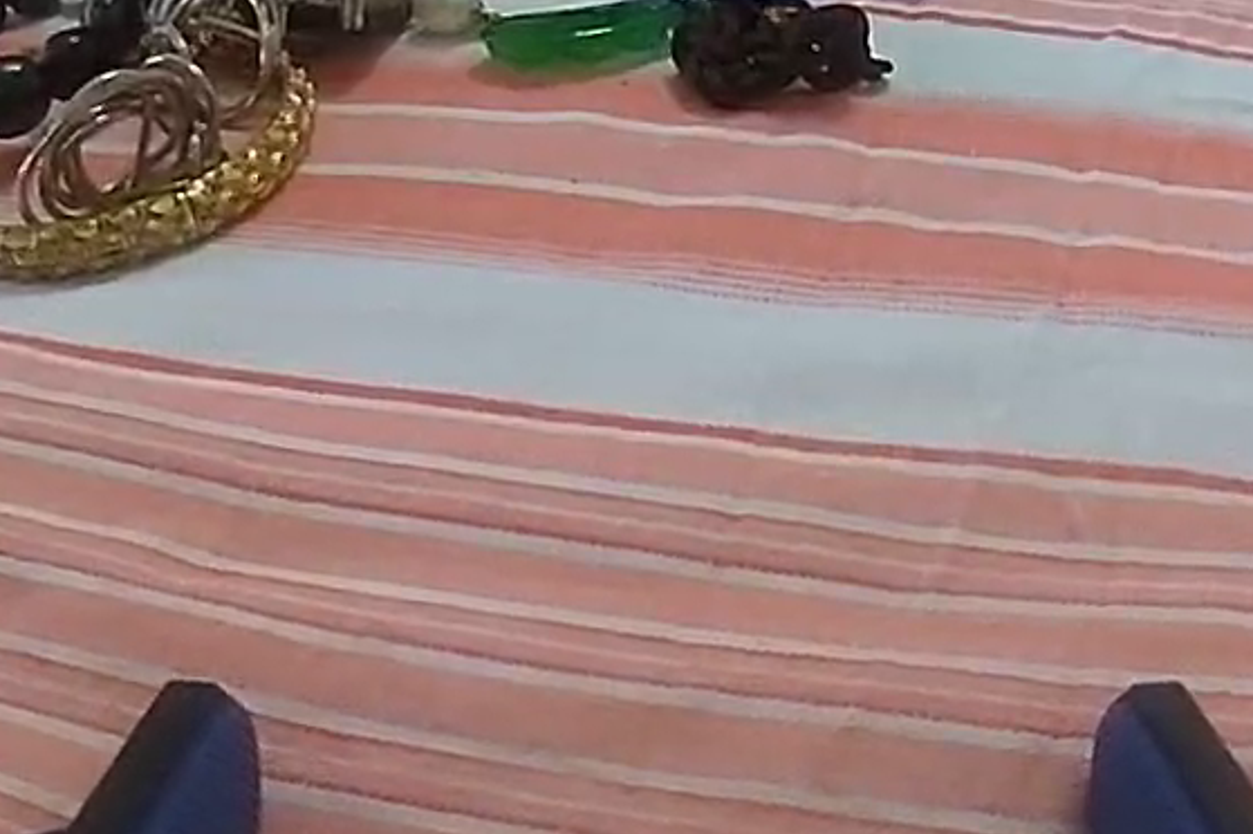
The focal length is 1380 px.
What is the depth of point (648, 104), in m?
0.21
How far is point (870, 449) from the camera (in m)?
0.15
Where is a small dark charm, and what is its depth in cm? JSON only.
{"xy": [778, 45], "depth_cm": 20.8}
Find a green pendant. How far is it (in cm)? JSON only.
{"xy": [577, 45], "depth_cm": 21.6}
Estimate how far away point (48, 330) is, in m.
0.17
